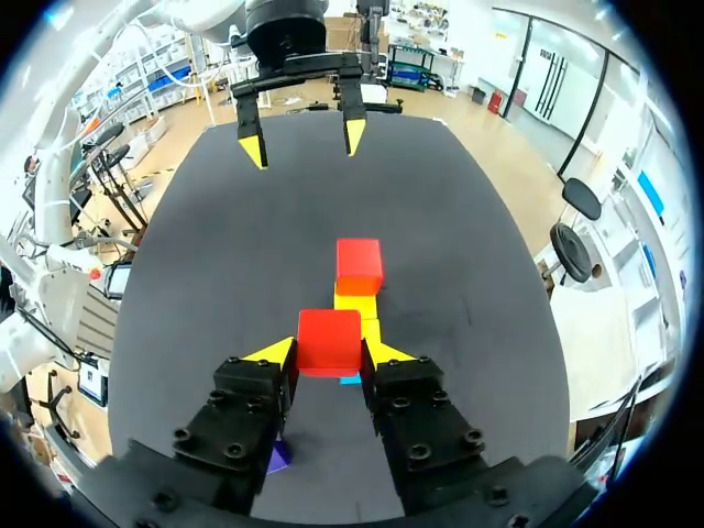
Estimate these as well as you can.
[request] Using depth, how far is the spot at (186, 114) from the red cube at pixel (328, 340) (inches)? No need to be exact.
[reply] 152
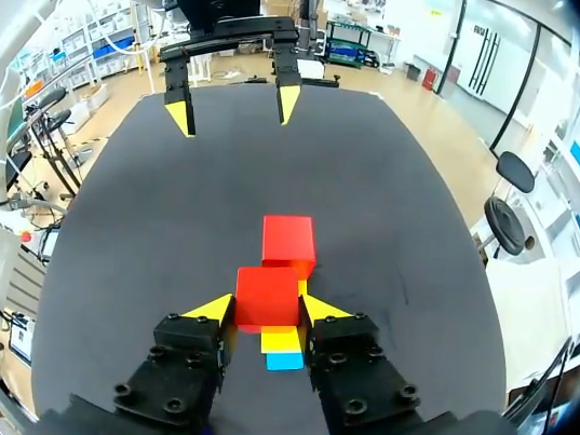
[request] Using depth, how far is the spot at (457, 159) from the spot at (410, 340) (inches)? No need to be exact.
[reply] 97
